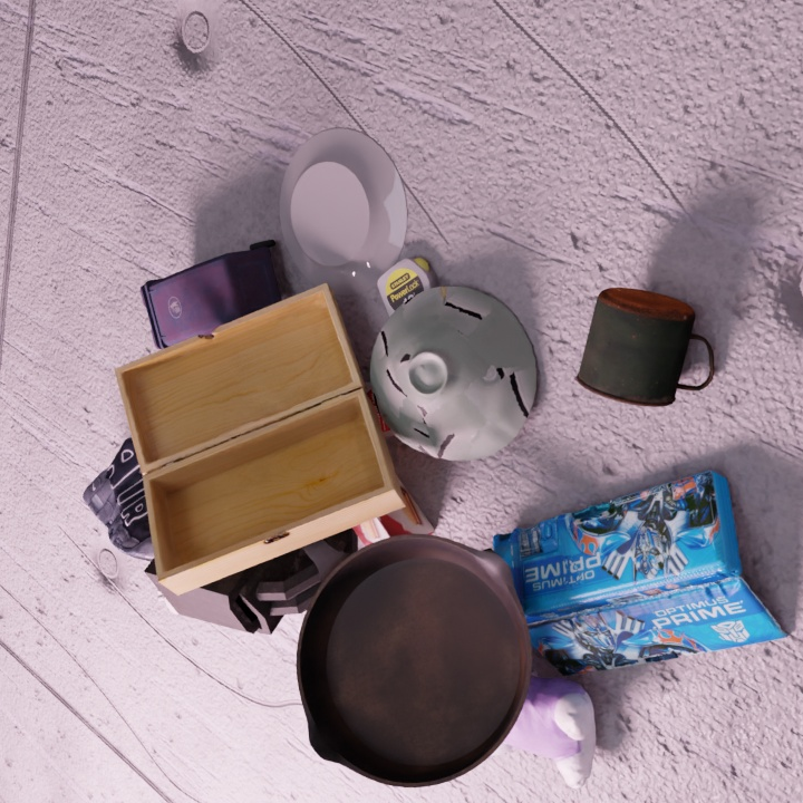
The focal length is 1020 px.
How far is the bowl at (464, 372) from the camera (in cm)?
97.3
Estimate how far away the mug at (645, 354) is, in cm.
86.3
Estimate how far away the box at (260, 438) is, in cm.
103.6
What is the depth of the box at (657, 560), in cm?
92.7
